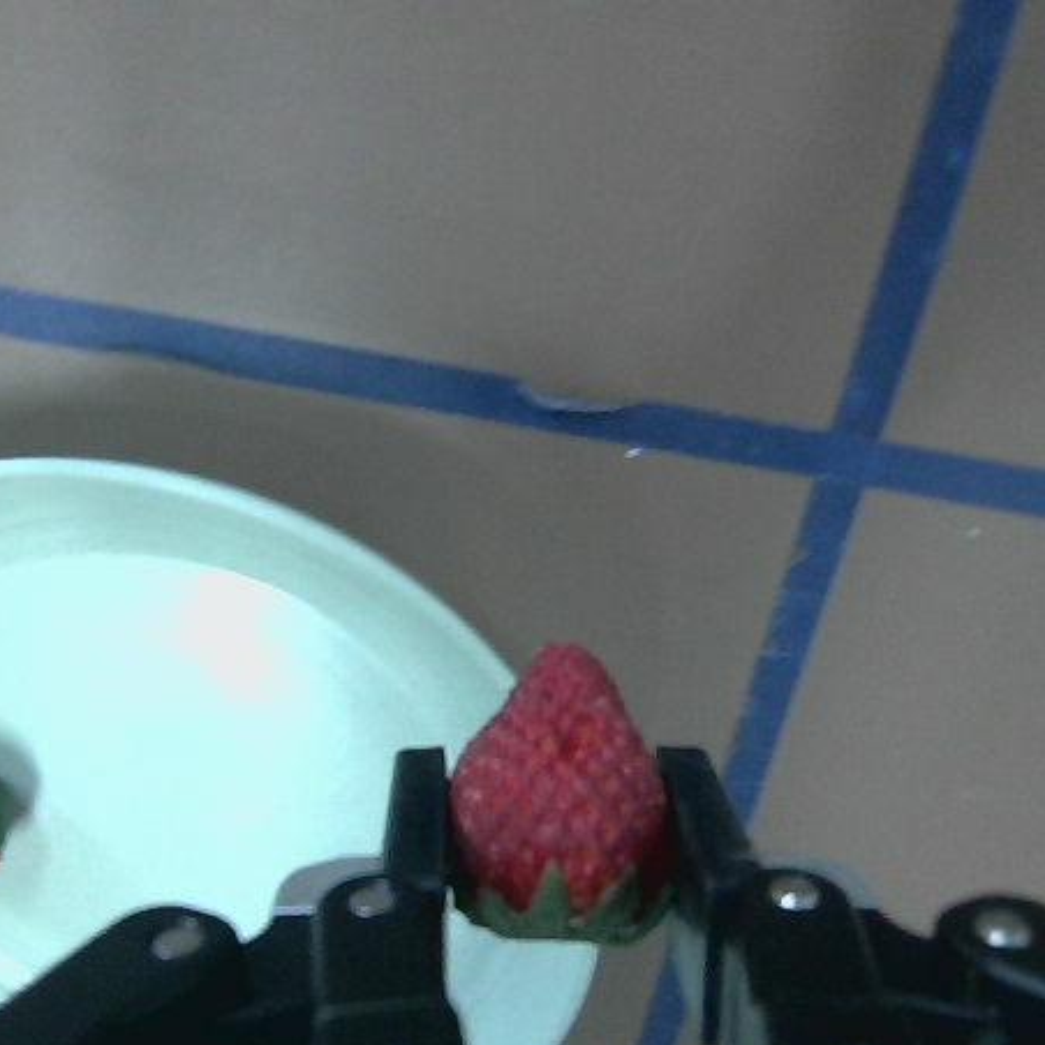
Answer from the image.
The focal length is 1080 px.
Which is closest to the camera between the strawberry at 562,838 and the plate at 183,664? That's the strawberry.
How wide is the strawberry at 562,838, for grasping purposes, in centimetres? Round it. Approximately 3 centimetres.
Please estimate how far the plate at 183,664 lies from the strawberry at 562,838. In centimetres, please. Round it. Close to 12 centimetres.
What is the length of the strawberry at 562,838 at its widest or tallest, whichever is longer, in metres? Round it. Approximately 0.04 metres.
